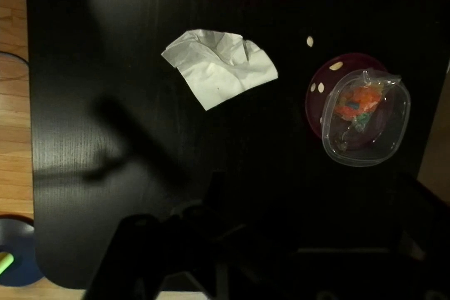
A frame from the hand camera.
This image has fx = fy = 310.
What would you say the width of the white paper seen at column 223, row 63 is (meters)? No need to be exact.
0.14

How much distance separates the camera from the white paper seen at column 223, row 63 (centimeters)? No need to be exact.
56

